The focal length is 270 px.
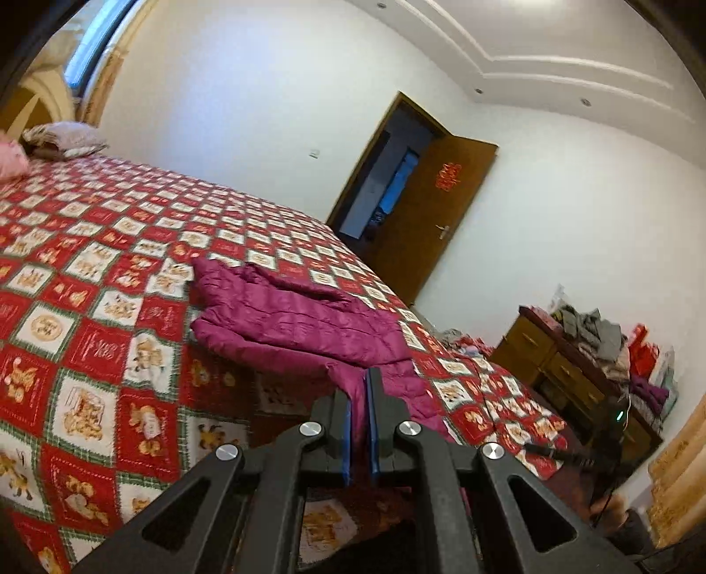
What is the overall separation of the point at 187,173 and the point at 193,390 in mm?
2142

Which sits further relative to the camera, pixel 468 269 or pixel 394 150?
pixel 394 150

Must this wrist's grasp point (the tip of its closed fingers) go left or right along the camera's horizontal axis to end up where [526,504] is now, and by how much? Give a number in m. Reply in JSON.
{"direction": "right", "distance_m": 0.047}

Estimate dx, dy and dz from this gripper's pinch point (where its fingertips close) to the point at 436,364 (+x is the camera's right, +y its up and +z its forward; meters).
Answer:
(0.182, -0.104, 0.462)

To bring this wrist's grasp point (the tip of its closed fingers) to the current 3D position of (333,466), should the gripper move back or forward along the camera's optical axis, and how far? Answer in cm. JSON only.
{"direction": "back", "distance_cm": 6.3}

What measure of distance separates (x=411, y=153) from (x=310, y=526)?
181.06 inches

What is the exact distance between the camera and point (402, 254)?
2677mm

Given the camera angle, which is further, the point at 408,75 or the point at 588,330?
the point at 408,75

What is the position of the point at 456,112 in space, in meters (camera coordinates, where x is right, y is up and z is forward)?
(1.084, 2.084, 2.281)

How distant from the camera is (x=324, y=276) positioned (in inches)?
30.61

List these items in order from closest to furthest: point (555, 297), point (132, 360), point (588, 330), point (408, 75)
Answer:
point (132, 360), point (588, 330), point (555, 297), point (408, 75)

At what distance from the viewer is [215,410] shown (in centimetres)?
24.8

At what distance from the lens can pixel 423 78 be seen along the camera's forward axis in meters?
1.930

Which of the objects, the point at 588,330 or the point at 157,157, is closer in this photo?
the point at 588,330

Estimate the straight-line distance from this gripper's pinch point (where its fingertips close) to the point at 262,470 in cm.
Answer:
7.4

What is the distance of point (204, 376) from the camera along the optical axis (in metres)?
0.273

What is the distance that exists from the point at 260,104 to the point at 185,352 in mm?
2164

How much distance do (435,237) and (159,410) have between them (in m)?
2.461

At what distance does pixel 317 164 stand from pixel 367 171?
6.346 ft

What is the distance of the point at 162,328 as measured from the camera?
0.940 feet

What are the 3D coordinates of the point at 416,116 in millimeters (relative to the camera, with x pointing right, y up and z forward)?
(615, 1926, 2269)

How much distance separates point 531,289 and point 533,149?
1.241 meters

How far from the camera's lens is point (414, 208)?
2.616 metres

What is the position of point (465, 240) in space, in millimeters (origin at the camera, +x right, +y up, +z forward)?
(938, 545, 2174)

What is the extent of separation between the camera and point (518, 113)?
1785mm

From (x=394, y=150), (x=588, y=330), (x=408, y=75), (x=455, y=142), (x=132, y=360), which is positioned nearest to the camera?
(x=132, y=360)

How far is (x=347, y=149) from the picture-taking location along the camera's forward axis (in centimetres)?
215.2
